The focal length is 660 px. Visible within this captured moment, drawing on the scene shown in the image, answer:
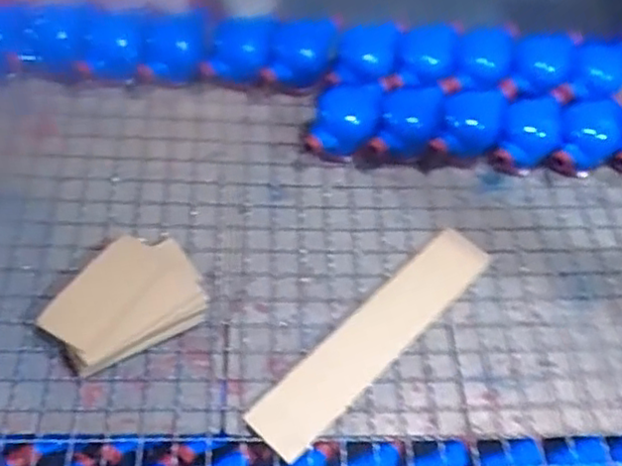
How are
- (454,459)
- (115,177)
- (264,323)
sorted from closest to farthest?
(454,459), (264,323), (115,177)

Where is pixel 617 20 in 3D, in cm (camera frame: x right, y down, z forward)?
(65.9, -45.7, 145.2)

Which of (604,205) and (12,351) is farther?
(604,205)

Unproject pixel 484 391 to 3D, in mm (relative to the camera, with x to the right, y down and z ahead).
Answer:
(197, 180, 752)

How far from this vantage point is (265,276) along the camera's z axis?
32.33 inches

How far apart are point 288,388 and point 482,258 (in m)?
0.305

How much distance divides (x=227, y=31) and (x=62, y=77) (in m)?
0.247

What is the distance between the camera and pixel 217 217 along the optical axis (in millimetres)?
853

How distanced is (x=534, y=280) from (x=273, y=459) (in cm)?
39.1

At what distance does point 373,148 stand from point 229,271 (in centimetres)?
24.8

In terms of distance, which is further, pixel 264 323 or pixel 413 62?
pixel 413 62

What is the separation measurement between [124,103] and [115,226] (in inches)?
8.31

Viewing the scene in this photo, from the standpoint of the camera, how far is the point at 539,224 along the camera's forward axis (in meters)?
0.878

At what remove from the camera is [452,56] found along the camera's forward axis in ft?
3.061

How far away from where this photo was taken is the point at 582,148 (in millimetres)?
878

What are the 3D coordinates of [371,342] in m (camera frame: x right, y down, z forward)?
(0.070, 0.127, 0.764)

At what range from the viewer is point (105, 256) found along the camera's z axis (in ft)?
2.583

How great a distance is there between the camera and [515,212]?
34.87 inches

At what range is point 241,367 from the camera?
0.741 m

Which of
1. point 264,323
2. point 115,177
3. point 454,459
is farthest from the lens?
point 115,177

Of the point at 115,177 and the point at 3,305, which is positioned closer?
the point at 3,305

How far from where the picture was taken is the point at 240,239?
843mm

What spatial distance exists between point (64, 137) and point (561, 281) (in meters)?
0.691
